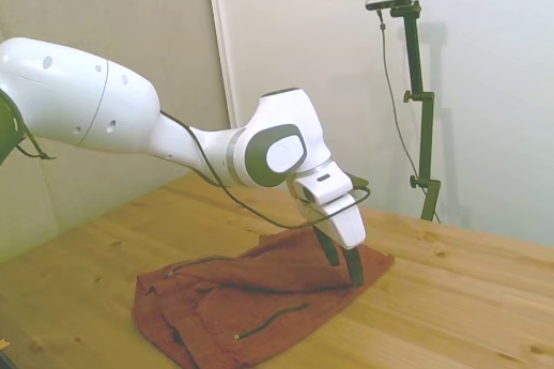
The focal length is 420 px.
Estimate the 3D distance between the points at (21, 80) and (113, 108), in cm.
9.2
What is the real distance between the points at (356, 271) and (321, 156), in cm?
19.9
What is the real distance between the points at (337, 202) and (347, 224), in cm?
3.4
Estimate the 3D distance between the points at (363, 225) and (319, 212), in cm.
8.6
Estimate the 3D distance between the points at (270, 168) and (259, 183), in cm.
2.8
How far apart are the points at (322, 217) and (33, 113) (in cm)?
45.3
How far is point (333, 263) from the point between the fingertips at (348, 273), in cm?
4.1
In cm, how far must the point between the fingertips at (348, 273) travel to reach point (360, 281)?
4.9
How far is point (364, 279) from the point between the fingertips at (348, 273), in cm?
5.0
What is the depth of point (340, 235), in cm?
62.7
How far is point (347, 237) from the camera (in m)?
0.62
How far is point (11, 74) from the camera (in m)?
0.42
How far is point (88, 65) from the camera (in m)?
0.46
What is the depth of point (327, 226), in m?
0.68
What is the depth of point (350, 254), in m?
0.68
